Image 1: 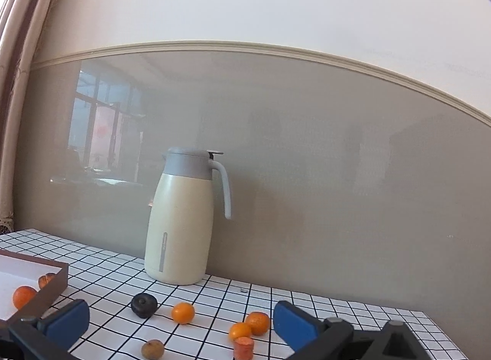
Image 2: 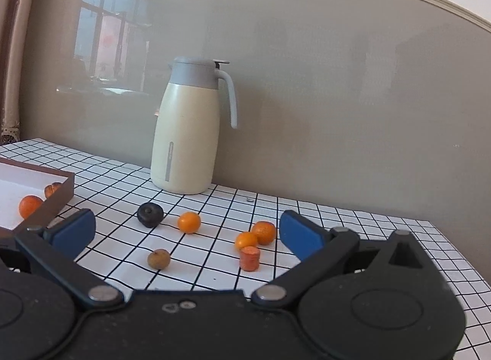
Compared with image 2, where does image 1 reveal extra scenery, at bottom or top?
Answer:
top
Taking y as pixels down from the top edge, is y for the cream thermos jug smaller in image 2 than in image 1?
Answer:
yes
